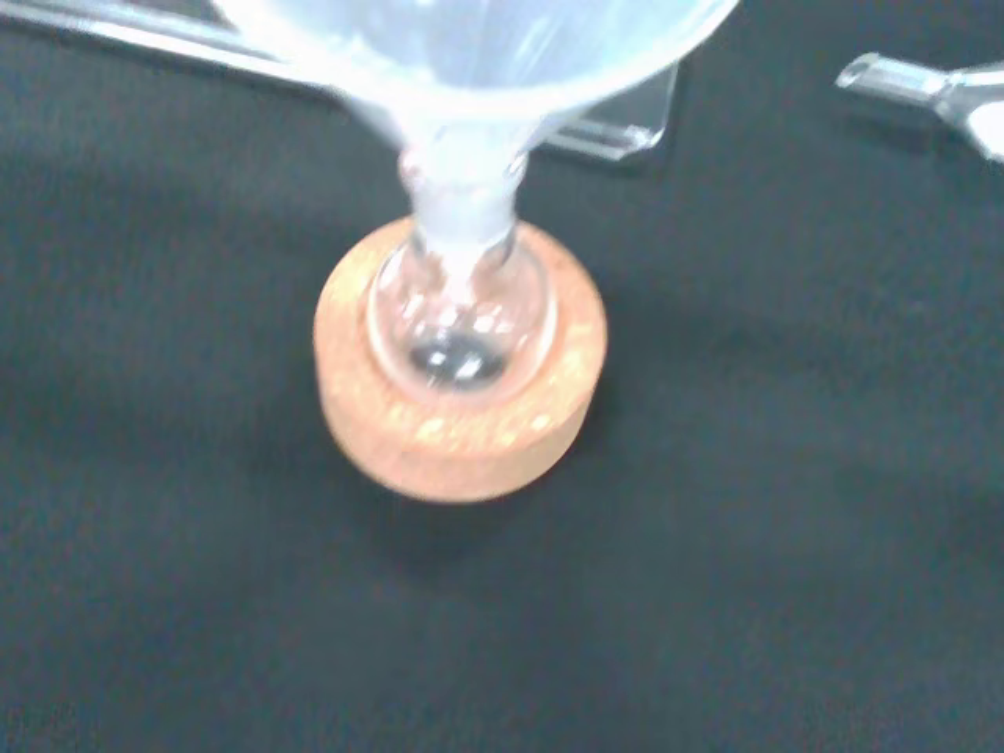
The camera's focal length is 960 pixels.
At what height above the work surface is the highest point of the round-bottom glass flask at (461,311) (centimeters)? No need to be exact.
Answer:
Measured up from the work surface, the highest point of the round-bottom glass flask at (461,311) is at 9 centimetres.
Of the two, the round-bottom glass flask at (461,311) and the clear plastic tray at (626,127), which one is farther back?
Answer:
Measured from the camera, the farther of the round-bottom glass flask at (461,311) and the clear plastic tray at (626,127) is the clear plastic tray.
